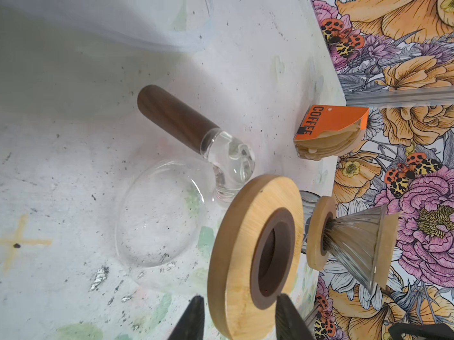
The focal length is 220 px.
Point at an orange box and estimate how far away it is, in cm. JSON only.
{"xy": [331, 130], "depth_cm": 42.1}
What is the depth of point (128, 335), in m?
0.198
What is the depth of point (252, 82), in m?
0.307
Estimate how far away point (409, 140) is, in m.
0.732
